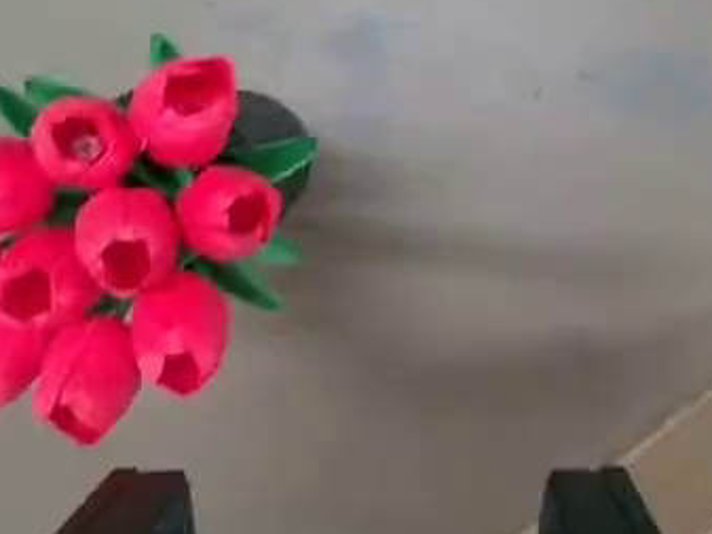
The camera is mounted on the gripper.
Using depth, how far is the surface at (518, 66) from the surface at (609, 102)? (Unit: inches) 2.7 in
Find the distance between the surface at (609, 102) and the camera. (Unit: inches) Roughly 22.0 in from the viewpoint.
camera to the surface at (493, 507) distance pls
(Unit: inches) Somewhere near 24.7 in.
Distance of the surface at (518, 66) from the lens? (Unit: inches) I'd estimate 22.0 in.
Say the depth of the surface at (383, 87). (Unit: inches) I'd estimate 22.5 in.
What's the camera's distance to the surface at (370, 389)? (Unit: inches) The surface at (370, 389) sits about 24.3 in away.
What distance separates the surface at (558, 304) from the camera? (Unit: inches) Approximately 23.3 in.
